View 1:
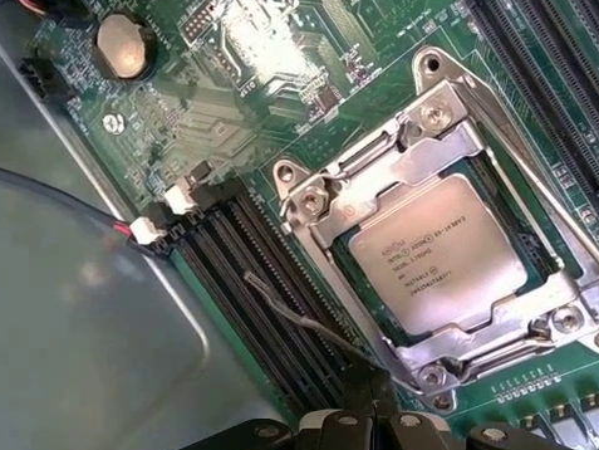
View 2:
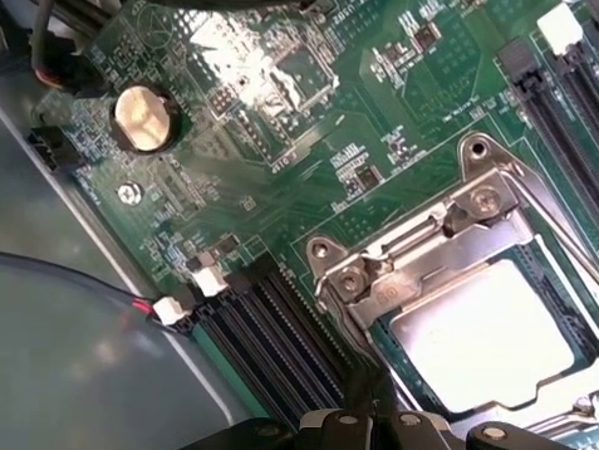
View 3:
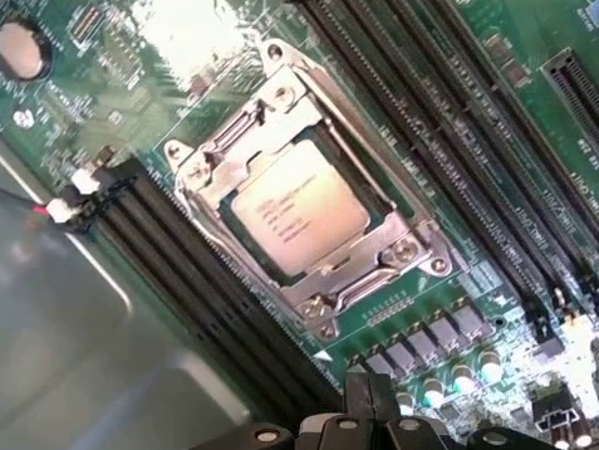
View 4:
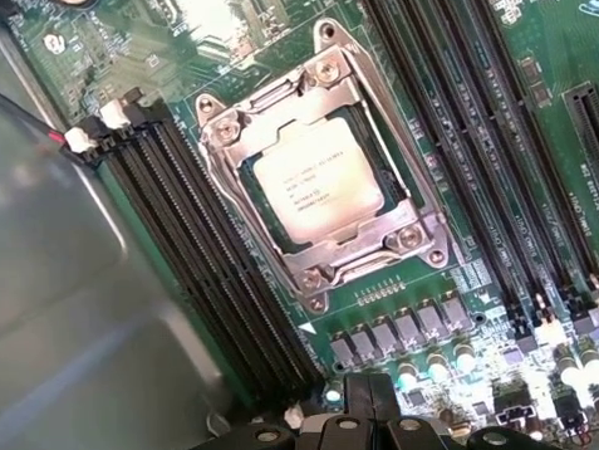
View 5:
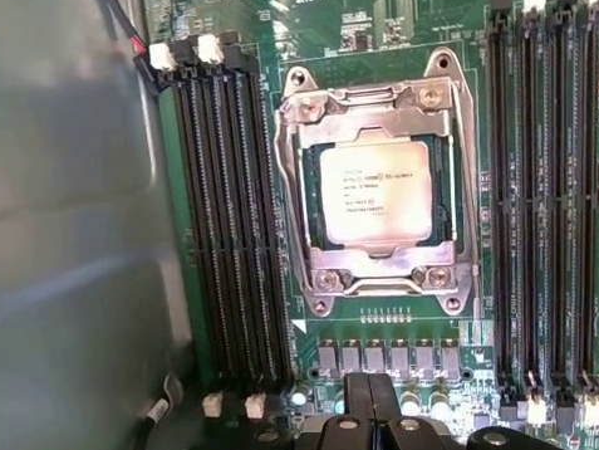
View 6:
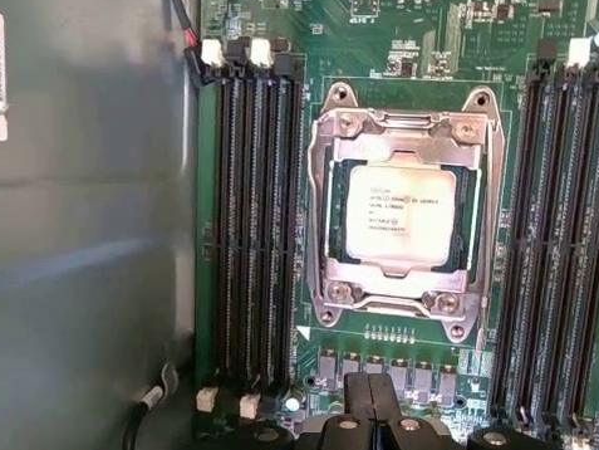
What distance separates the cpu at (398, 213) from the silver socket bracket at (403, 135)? Best guess: 0.031 m.
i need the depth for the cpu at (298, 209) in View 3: Roughly 0.182 m from the viewpoint.
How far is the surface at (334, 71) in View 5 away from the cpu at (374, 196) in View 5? Just about 0.052 m.
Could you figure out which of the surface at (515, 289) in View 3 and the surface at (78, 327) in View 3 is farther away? My answer is the surface at (78, 327) in View 3.
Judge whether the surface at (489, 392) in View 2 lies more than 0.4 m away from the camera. no
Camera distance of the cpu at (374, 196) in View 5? It's about 0.194 m away.
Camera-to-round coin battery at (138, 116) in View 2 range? Around 0.162 m.
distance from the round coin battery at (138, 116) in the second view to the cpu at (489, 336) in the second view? My estimate is 0.128 m.
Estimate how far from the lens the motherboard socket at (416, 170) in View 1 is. I'd say 0.141 m.
